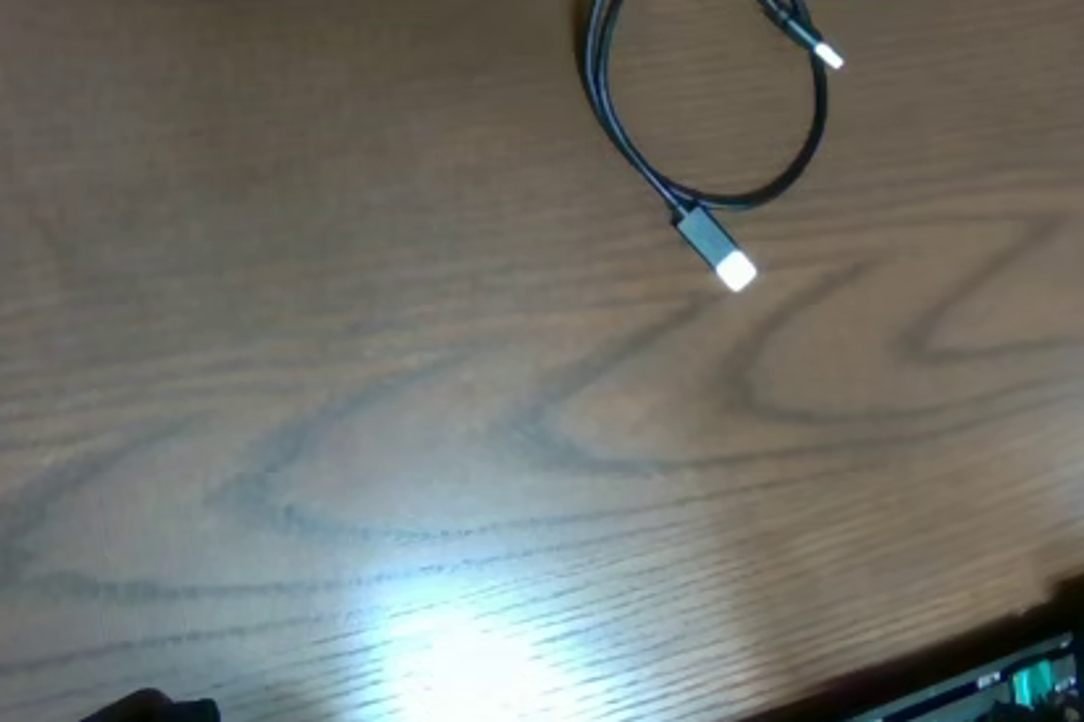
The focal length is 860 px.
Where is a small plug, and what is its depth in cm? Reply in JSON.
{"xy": [702, 232], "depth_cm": 36.5}
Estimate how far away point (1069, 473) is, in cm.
45.0
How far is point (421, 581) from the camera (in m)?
0.353
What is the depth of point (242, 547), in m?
0.330
